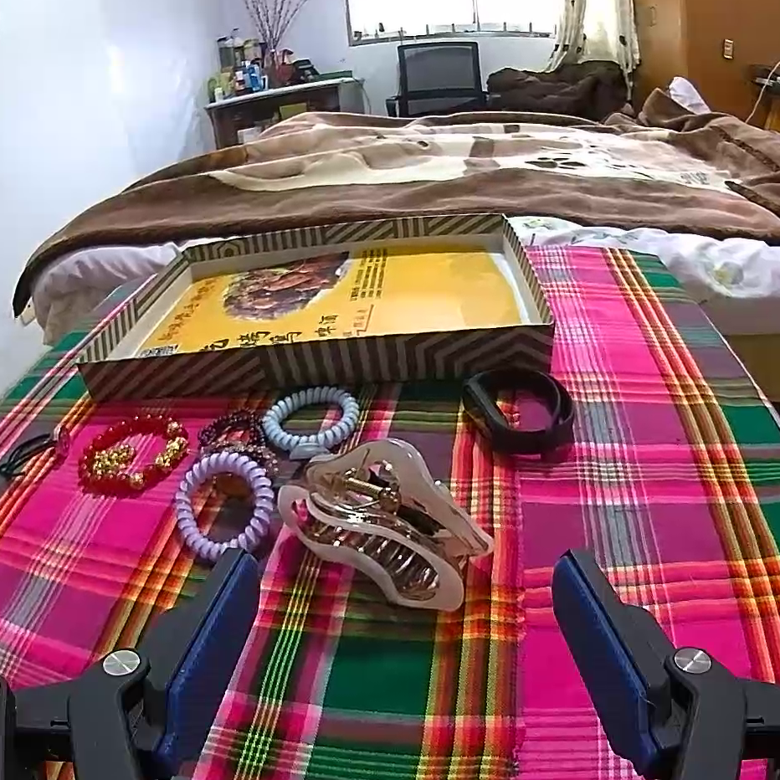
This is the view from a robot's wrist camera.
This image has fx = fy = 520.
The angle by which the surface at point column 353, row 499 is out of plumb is 76°.
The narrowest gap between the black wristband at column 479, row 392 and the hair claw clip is 61mm.
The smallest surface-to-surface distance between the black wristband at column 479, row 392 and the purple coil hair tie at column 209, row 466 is 106mm.
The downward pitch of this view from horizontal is 36°.
